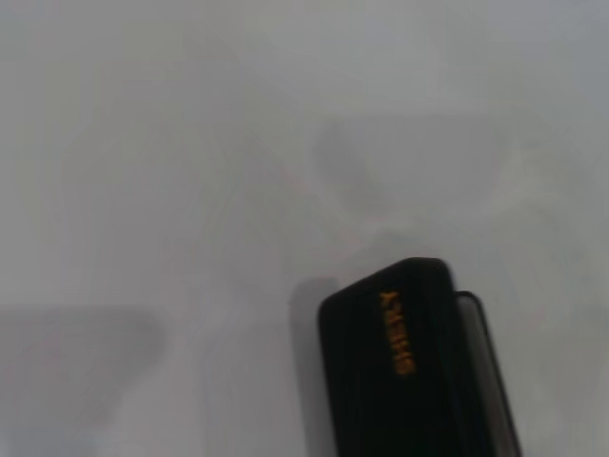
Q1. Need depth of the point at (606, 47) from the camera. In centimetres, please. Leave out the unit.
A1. 38.1

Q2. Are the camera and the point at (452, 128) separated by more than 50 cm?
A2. No

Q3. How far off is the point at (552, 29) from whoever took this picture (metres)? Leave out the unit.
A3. 0.379

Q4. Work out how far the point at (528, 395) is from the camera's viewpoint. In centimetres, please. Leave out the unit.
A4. 28.1

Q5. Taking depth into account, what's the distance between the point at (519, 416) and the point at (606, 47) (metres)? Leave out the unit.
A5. 0.252

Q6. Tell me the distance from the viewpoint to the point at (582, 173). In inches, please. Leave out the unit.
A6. 13.2

